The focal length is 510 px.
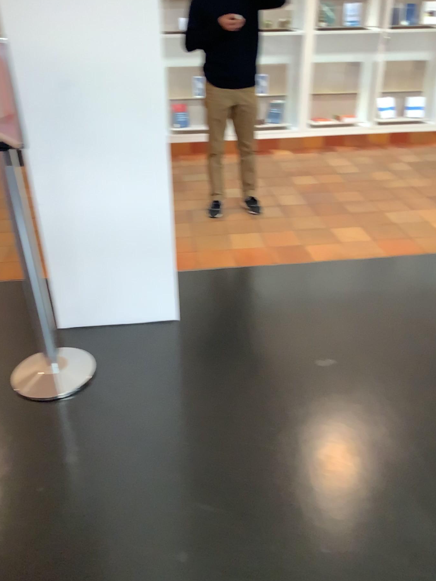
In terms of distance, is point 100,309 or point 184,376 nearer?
point 184,376

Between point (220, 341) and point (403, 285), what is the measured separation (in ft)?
3.91

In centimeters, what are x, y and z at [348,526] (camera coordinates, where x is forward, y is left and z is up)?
(161, -41, -74)

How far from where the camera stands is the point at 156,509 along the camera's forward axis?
167 centimetres

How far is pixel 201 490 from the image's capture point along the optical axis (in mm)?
1733

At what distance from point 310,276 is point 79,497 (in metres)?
1.87

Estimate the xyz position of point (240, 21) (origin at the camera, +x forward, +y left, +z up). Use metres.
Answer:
(3.20, -0.14, 1.70)

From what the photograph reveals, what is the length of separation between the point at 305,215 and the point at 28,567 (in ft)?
9.95

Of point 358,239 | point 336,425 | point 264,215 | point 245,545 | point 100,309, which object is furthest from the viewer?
point 264,215

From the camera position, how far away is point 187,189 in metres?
4.54

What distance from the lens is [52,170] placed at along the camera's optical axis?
2199mm

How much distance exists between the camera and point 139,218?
2.35 m

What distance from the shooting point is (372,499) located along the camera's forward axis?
170cm

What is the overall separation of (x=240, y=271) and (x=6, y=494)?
1.83m

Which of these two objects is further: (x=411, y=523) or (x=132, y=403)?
(x=132, y=403)

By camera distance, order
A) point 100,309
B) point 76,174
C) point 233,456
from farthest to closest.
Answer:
point 100,309
point 76,174
point 233,456

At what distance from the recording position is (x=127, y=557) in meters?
1.52

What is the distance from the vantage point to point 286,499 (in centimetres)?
170

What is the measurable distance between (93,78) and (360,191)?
9.54ft

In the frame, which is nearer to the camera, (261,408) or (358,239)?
(261,408)

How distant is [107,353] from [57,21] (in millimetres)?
1421

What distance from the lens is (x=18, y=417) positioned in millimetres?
2031

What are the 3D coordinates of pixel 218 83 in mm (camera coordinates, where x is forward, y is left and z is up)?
(3407, -4, 1389)
